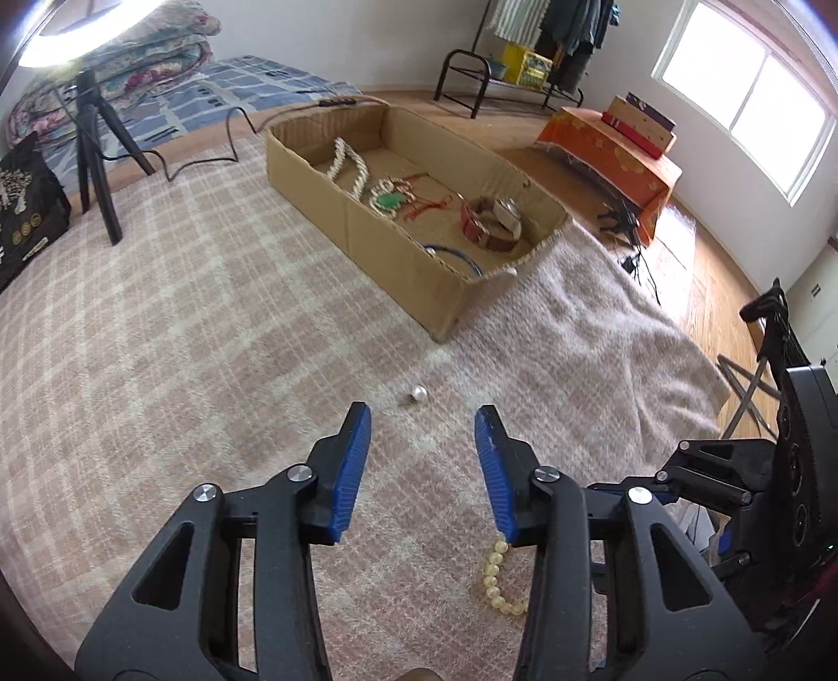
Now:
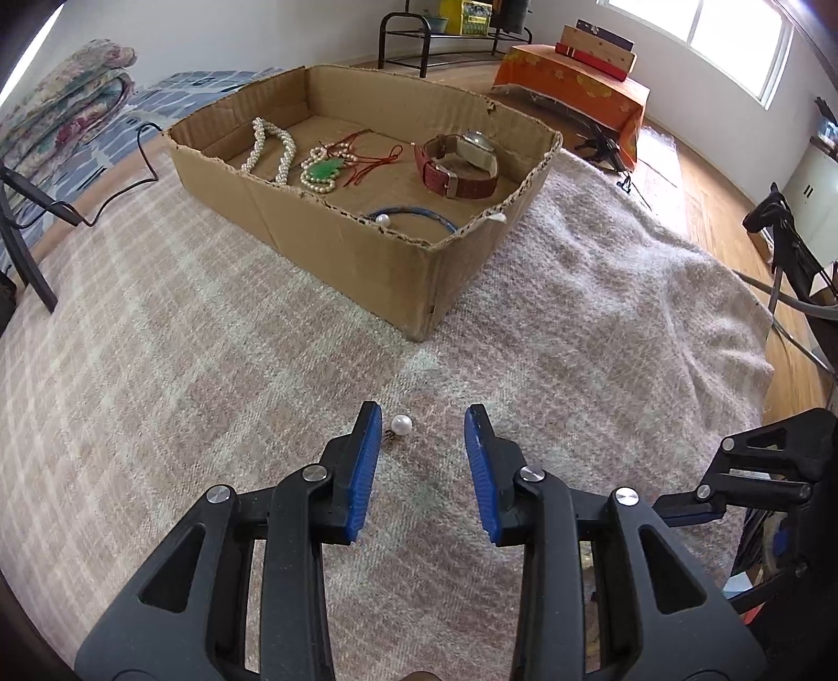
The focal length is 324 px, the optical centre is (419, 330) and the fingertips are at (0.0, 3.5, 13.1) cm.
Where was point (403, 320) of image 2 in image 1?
[434, 325]
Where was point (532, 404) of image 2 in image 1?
[509, 401]
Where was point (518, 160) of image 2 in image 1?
[537, 228]
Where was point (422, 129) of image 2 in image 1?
[470, 185]
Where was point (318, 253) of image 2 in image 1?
[386, 264]
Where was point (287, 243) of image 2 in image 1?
[360, 251]
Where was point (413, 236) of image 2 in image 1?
[458, 270]
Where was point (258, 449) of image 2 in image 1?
[312, 389]
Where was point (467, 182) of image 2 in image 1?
[495, 238]
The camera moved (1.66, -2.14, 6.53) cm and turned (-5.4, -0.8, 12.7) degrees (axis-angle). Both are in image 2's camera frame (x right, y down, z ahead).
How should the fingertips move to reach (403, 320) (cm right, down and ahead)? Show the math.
In image 1: (434, 325)
Lens distortion: small
Without the rotation = (434, 325) rotated by (5.4, 0.8, -12.7) degrees = (434, 291)
Shift in x = 434 - 403 = 31 px
Pixels from centre = 434 - 419 = 15 px
Depth = (focal length * move right - pixels from centre * move ahead) / shift = (324 * 1.66 - 15 * 6.53) / 31 = (537.84 - 97.95) / 31 = 439.89 / 31 = 14.2 cm
Right of the camera = (x - centre x) * depth / focal length = (403 - 419) * 14.2 / 324 = -0.7 cm
Down from the camera = (y - centre y) * depth / focal length = (320 - 330) * 14.2 / 324 = -0.4 cm
From the fingertips = (right, down, depth) - fingertips = (-0.7, -0.4, 14.2) - (0.0, 3.5, 13.1) = (-0.7, -3.9, 1.1) cm
Between the fingers? no
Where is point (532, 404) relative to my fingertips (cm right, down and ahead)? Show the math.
In image 1: (509, 401)
Lens distortion: small
Without the rotation = (509, 401) rotated by (5.4, 0.8, -12.7) degrees = (523, 348)
Shift in y = 348 - 404 = -56 px
Pixels from centre = 348 - 330 = 18 px
Depth = (focal length * move down - pixels from centre * move ahead) / shift = (324 * (-2.14) - 18 * 6.53) / (-56) = (-693.36 - 117.54) / (-56) = -810.9 / (-56) = 14.5 cm
Right of the camera ≈ 5.4 cm
Down from the camera ≈ 3.5 cm
From the fingertips = (right, down, depth) - fingertips = (5.4, 3.5, 14.5) - (0.0, 3.5, 13.1) = (5.4, 0.0, 1.4) cm
Between the fingers? no
